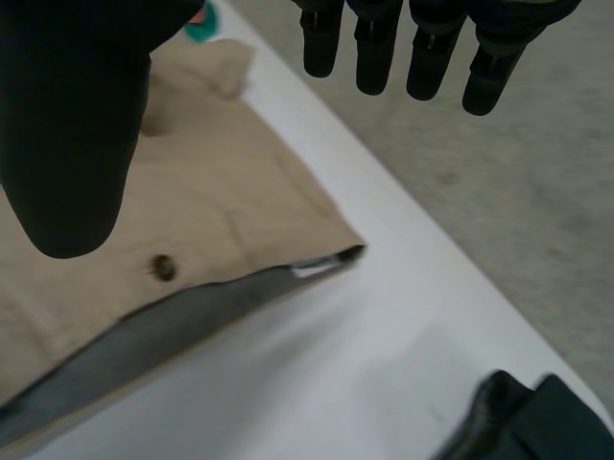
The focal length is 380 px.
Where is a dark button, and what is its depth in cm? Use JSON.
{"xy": [165, 267], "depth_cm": 25.5}
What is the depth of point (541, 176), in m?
0.562
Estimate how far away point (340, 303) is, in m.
0.340
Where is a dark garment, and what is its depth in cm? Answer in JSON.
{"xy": [518, 422], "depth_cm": 29.2}
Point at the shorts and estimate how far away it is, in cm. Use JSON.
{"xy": [212, 183], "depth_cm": 33.0}
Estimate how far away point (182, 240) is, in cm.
27.4
